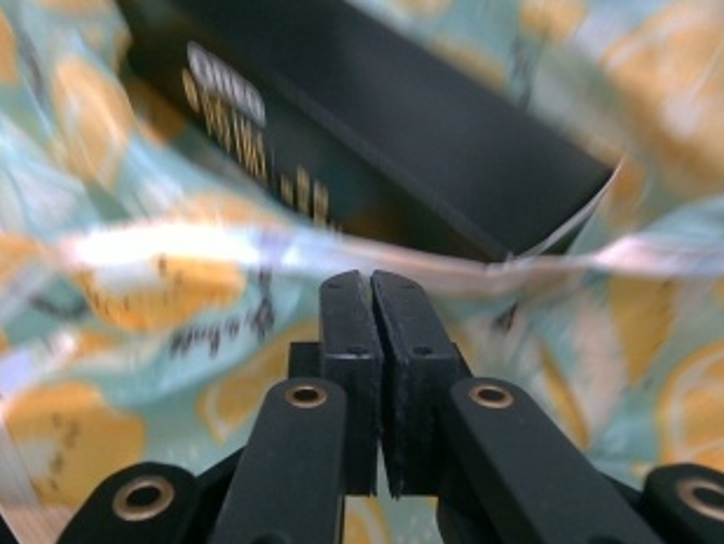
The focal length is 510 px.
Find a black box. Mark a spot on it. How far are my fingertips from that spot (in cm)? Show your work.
Where the fingertips would meet: pixel (362, 320), depth ≈ 11.2 cm
Black box: pixel (383, 146), depth ≈ 12.8 cm
Forward = object depth − fingertip depth = 12.8 − 11.2 = 1.6 cm
Right of the fingertips ≈ 0.7 cm
Down from the fingertips ≈ -4.2 cm
Total distance = √(forward² + right² + down²) = √(1.6² + 0.7² + (-4.2)²) = 4.5 cm
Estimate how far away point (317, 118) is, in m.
0.135
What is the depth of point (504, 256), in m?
0.112
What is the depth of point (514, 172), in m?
0.124
